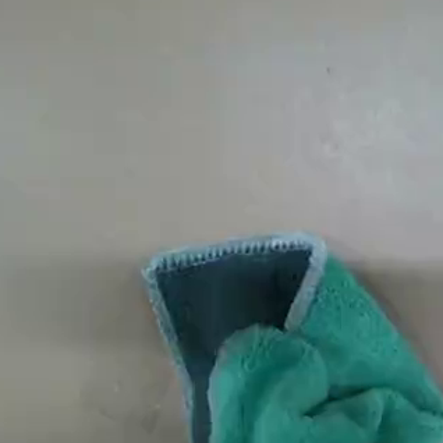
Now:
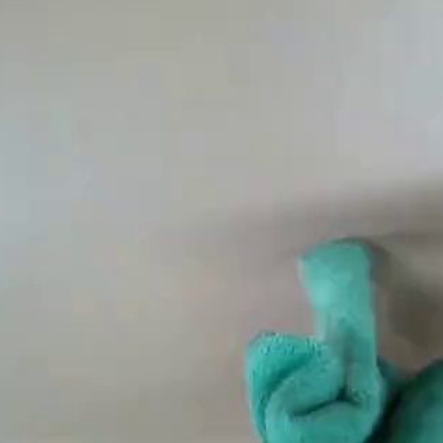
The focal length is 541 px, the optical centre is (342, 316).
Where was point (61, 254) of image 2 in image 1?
out of view
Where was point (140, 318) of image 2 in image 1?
out of view
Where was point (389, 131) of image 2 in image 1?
[298, 23]
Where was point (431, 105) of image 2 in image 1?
out of view
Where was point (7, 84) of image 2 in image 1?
out of view
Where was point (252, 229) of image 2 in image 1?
[24, 137]
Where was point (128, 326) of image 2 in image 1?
out of view
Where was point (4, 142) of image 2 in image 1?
out of view
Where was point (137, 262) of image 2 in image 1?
out of view
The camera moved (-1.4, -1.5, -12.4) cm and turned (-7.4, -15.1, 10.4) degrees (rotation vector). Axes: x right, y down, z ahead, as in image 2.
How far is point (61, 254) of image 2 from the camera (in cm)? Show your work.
Match in image 1: out of view, so can't triangulate
Depth by eye ≈ 34.1 cm
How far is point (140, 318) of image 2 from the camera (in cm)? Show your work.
Match in image 1: out of view, so can't triangulate
Depth by eye ≈ 34.3 cm
